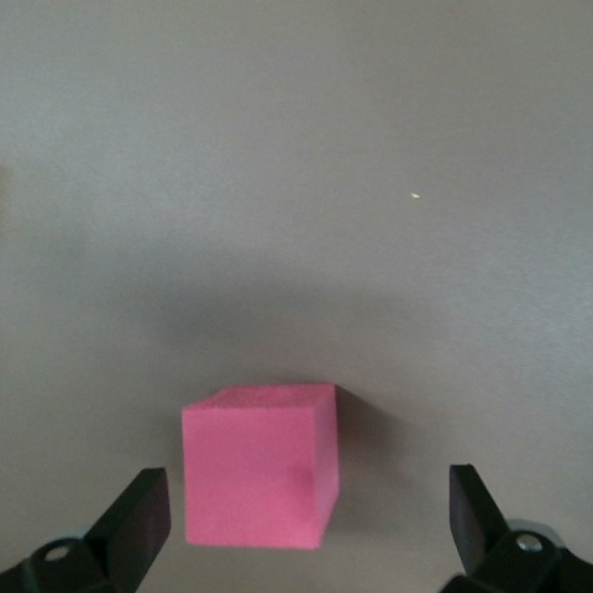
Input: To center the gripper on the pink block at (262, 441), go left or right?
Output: Left.
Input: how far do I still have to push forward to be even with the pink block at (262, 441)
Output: 0.035 m.
